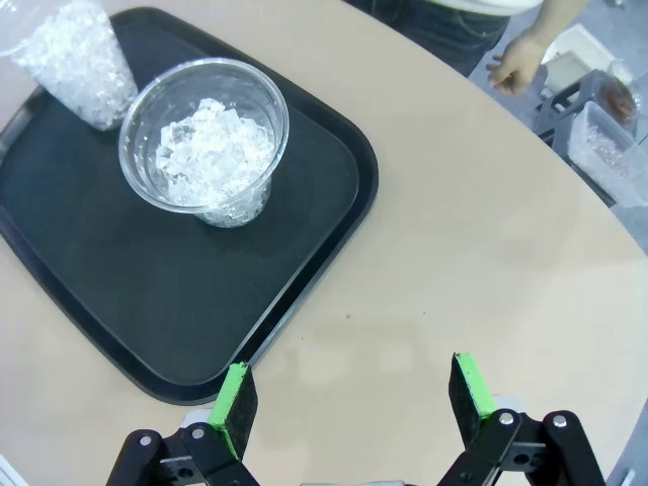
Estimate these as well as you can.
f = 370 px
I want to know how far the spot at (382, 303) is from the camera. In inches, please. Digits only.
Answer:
10.9
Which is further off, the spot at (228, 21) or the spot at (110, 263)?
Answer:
spot at (228, 21)
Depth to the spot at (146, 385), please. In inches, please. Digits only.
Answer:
9.3
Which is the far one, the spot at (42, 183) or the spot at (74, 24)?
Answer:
spot at (42, 183)
